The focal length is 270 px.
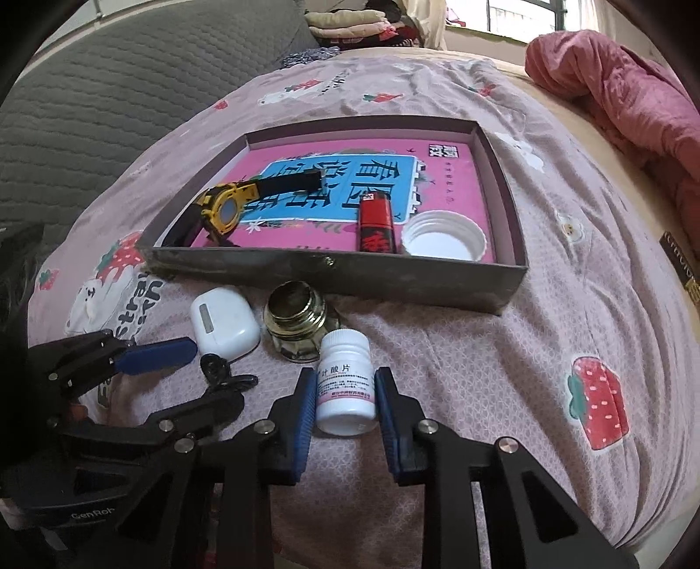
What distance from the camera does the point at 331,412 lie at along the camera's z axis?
4.01 inches

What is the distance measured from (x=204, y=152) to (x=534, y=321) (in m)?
0.498

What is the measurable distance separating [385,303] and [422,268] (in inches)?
1.57

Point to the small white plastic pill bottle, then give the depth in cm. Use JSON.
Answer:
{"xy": [345, 387], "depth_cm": 10.7}

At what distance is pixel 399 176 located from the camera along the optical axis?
218mm

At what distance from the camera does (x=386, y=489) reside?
0.340 feet

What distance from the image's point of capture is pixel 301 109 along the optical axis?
0.389 metres

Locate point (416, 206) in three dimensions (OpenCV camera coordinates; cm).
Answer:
(5.3, -7.6, 19.0)

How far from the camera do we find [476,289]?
13.0 cm

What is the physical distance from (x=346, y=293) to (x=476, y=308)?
79 millimetres

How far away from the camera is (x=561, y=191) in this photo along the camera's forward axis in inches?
7.60

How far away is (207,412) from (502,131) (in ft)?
1.474

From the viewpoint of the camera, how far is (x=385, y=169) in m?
0.227

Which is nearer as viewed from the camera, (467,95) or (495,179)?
(495,179)

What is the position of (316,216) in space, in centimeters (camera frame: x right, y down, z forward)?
(-2.4, -7.0, 20.0)

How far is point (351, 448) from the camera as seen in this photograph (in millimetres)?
118

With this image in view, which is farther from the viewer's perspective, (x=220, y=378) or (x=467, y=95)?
(x=467, y=95)
